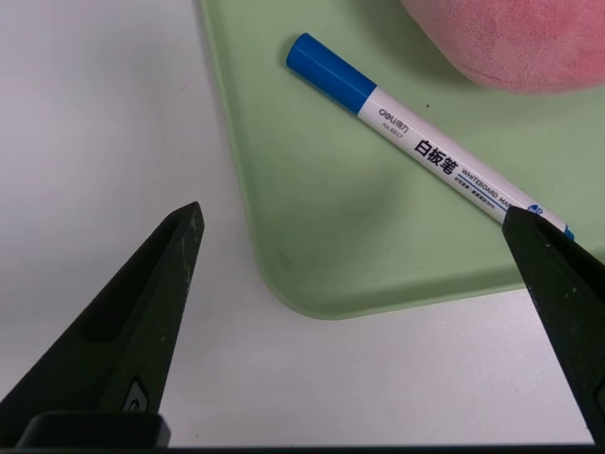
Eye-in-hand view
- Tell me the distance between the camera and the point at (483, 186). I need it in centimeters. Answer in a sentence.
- From the lens, the point at (483, 186) is about 16.6 cm away.
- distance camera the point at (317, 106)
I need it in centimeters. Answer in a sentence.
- The range from the camera to the point at (317, 106) is 18.6 cm.
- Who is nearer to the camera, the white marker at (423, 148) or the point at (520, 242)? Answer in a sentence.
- Measured from the camera, the closer of the white marker at (423, 148) and the point at (520, 242) is the point at (520, 242).
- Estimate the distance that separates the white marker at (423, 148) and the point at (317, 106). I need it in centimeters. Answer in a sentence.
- The distance from the white marker at (423, 148) to the point at (317, 106) is 5.2 cm.
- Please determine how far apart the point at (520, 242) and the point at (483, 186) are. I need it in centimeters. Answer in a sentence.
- Measured point to point, the point at (520, 242) and the point at (483, 186) are 6.2 cm apart.
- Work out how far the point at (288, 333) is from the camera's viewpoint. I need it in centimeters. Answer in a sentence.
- Judging by eye, the point at (288, 333) is 20.3 cm from the camera.
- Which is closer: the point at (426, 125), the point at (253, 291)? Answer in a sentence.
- Of the two, the point at (426, 125) and the point at (253, 291), the one nearest the camera is the point at (426, 125).
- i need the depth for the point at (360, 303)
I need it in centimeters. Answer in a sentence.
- The point at (360, 303) sits 18.9 cm from the camera.
